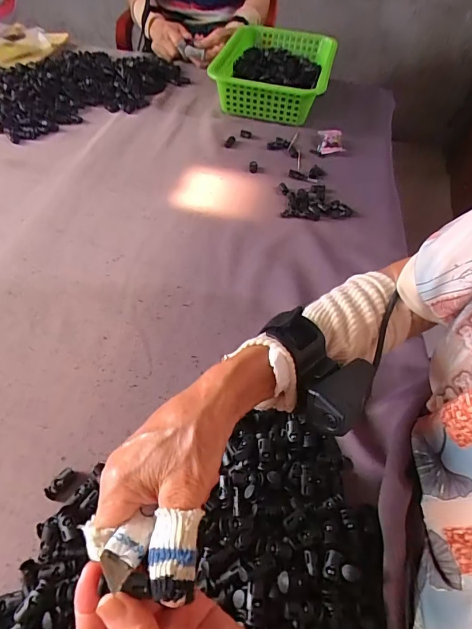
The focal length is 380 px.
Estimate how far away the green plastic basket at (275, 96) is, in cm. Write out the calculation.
Edges: (206, 70), (332, 70)
True size ~ 26.6 cm
Size in pixels = 332 - 206 = 126 px
Depth = focal length * true size / size in pixels = 380 * 26.6 / 126 = 80.2 cm
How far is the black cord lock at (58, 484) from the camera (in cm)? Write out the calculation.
Edges: (72, 469), (48, 499)
True size ~ 3.4 cm
Size in pixels = sqrt((72 - 48)**2 + (499 - 469)**2) = 38 px
Depth = focal length * true size / size in pixels = 380 * 3.4 / 38 = 34.0 cm
